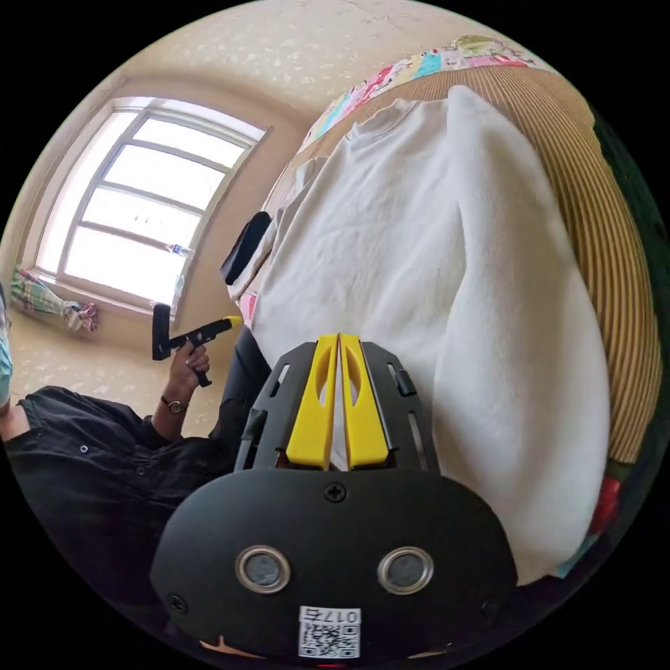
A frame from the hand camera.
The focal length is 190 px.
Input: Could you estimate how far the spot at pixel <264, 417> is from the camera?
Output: about 7.2 centimetres
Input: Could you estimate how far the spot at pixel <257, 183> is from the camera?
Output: about 143.7 centimetres
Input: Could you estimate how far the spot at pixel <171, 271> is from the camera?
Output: about 145.4 centimetres
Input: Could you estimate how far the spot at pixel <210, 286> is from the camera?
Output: about 157.2 centimetres
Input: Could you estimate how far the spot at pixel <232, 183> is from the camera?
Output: about 134.4 centimetres
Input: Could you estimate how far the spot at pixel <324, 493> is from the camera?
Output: about 4.4 centimetres
